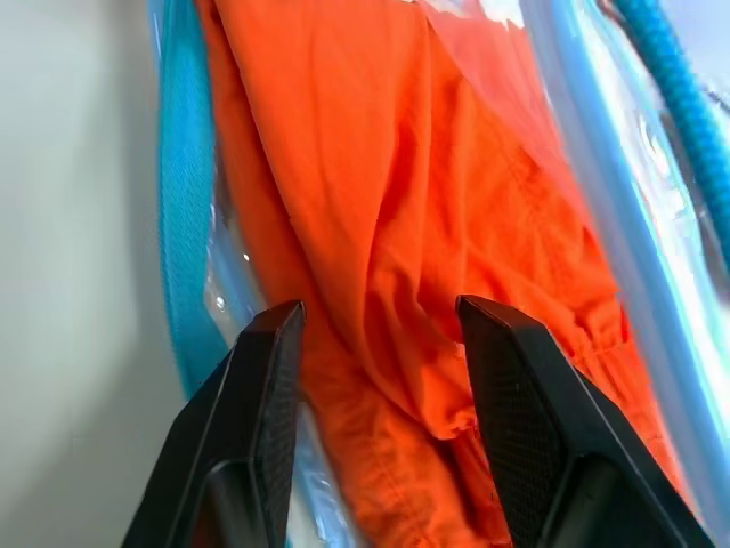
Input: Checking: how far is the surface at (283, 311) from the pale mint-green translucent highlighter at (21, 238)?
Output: No pale mint-green translucent highlighter in view
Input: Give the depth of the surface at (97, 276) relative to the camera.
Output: 0.099 m
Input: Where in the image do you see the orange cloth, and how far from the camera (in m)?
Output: (376, 228), 0.104 m
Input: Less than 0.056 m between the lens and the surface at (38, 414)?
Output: No
